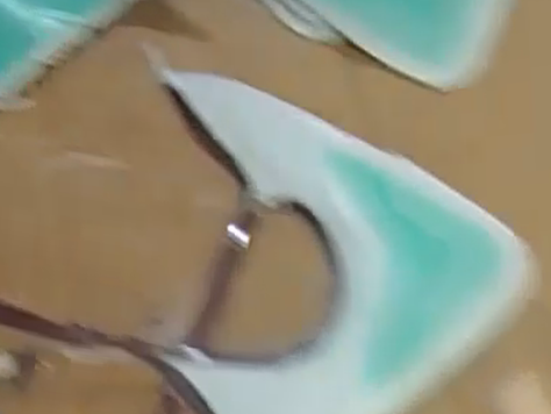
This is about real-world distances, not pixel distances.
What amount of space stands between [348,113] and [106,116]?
0.13 m

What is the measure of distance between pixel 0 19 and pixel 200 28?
0.333ft

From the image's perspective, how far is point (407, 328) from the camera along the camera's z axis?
0.40 metres

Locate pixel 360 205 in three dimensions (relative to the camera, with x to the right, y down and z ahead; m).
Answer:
(0.040, -0.001, 0.427)

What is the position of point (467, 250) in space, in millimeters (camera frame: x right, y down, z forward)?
(87, 20, 420)

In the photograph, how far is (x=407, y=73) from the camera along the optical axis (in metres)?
0.47

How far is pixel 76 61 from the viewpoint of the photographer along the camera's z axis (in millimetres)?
435

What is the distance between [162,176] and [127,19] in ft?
0.30

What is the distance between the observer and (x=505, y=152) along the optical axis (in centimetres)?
46.1

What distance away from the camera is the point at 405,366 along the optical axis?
0.39 m

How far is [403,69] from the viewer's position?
47.2 centimetres

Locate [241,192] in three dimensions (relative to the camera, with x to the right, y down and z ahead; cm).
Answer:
(-1.7, -0.7, 42.7)

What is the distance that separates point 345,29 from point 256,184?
0.337ft

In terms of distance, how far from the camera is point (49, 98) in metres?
0.42

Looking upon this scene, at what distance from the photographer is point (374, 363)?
390mm

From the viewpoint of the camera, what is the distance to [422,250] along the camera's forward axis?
41.8 centimetres
